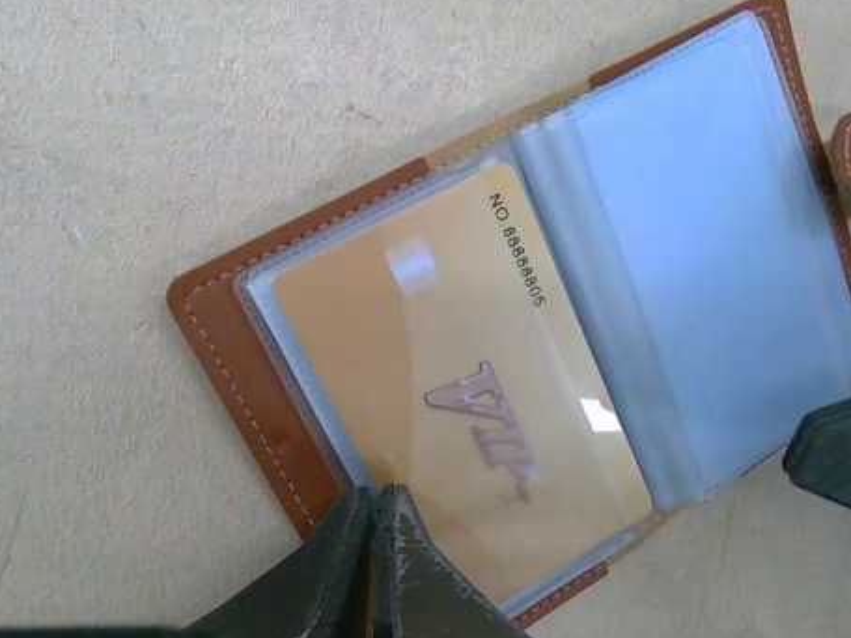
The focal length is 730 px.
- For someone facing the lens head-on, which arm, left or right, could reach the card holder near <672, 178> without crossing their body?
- left
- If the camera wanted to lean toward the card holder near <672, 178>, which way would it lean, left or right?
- right
